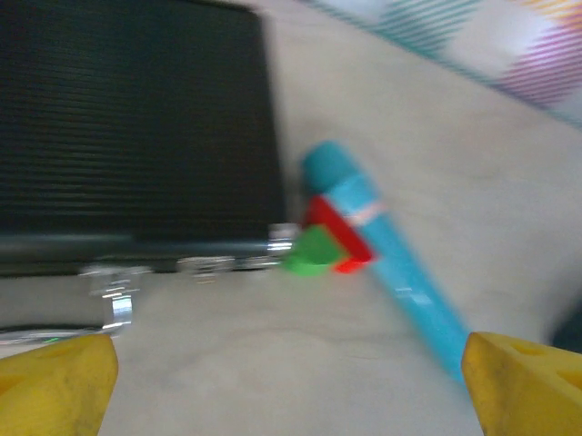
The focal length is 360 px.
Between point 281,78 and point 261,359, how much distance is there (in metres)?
0.26

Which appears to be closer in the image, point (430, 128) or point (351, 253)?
point (351, 253)

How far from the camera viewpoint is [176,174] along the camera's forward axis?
20.3 cm

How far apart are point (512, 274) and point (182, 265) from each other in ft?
0.96

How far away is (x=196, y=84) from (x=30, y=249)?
137 millimetres

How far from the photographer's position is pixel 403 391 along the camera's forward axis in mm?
254

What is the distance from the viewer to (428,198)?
33.5 cm

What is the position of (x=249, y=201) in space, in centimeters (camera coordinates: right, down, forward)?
(-2.1, -1.1, 20.9)

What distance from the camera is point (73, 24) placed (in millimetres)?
225

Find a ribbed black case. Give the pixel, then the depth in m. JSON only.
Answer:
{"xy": [128, 119], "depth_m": 0.209}

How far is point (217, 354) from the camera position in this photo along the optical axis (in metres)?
0.23

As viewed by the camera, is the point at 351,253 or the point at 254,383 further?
the point at 351,253

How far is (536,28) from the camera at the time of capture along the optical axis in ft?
1.29

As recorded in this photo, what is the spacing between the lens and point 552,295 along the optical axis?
0.33m

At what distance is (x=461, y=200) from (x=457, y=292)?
95mm

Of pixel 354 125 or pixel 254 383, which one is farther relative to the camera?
pixel 354 125

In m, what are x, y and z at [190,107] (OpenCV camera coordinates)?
(-0.060, -0.070, 0.224)

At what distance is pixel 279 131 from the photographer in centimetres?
23.8
